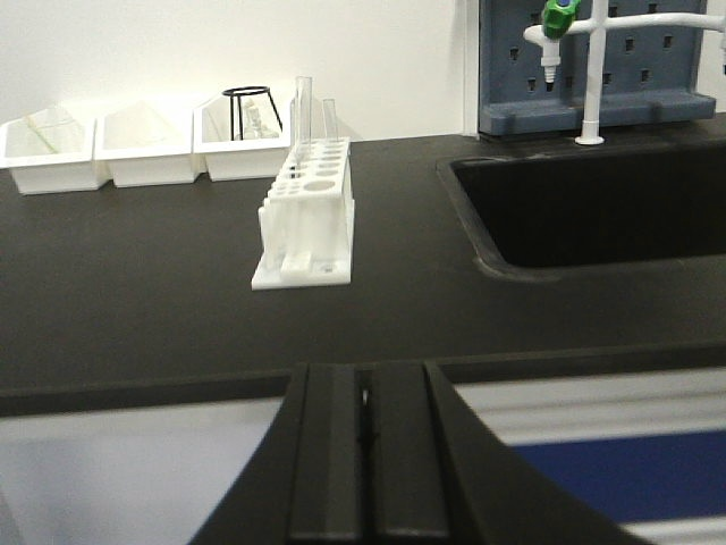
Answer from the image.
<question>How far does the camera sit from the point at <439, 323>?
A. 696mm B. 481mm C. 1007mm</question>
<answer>B. 481mm</answer>
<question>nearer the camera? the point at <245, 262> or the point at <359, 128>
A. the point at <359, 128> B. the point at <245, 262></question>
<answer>B. the point at <245, 262></answer>
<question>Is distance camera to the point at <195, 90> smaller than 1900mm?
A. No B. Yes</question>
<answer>B. Yes</answer>
